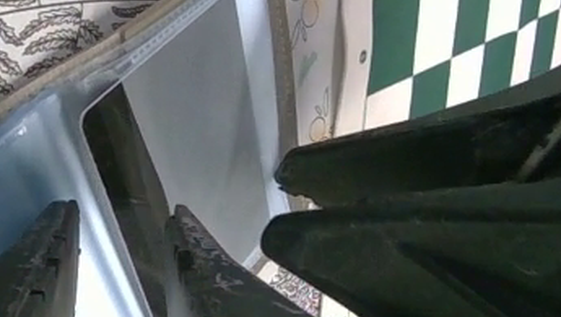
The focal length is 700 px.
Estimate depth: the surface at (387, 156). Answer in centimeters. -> The surface at (387, 156) sits about 20.7 cm away.
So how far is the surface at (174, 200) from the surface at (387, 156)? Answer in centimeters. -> approx 6.4 cm
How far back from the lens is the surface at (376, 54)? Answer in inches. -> I'd say 10.4 in.
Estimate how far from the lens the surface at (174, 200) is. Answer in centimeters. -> Estimated at 17.9 cm.
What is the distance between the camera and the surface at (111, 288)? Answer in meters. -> Close to 0.170 m.
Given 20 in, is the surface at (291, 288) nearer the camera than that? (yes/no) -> yes
